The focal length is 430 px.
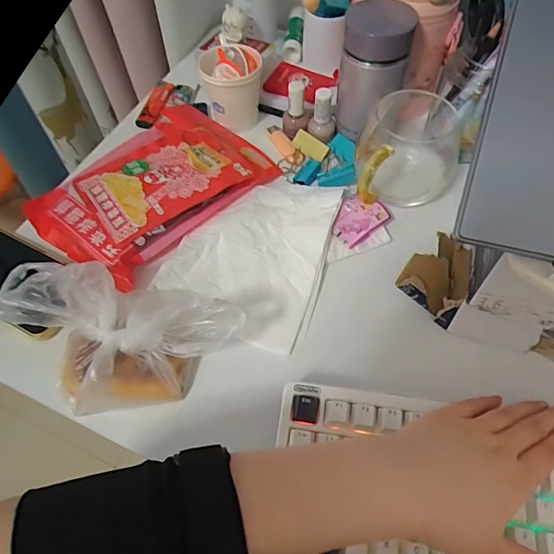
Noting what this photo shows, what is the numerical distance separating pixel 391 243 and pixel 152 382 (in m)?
0.265

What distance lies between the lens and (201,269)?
426 millimetres

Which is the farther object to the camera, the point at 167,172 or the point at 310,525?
the point at 167,172

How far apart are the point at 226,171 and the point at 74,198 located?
166 mm

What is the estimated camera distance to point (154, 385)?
1.169 feet

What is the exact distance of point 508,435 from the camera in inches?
10.99

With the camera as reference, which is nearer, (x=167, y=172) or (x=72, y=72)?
(x=167, y=172)

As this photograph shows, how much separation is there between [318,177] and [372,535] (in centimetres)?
35.8

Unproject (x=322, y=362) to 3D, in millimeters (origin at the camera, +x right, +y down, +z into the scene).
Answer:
(40, 76, 386)

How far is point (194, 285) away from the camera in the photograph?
41.6cm

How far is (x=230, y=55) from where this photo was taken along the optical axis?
1.597 feet

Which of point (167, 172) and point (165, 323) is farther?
point (167, 172)

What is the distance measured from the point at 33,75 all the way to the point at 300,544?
0.849m

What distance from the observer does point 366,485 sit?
0.215 m

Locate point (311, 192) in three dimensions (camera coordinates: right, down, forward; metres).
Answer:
(0.037, -0.091, 0.464)

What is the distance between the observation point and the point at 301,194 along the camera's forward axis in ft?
1.521

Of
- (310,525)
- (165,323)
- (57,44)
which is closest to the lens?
(310,525)

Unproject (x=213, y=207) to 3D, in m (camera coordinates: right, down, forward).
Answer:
(-0.066, -0.072, 0.449)

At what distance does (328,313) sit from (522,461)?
19.0 cm

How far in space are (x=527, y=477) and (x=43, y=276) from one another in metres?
0.369

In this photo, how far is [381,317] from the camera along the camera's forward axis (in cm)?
41.0

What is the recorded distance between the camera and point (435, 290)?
1.279 ft

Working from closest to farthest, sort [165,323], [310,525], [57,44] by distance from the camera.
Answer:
[310,525] → [165,323] → [57,44]
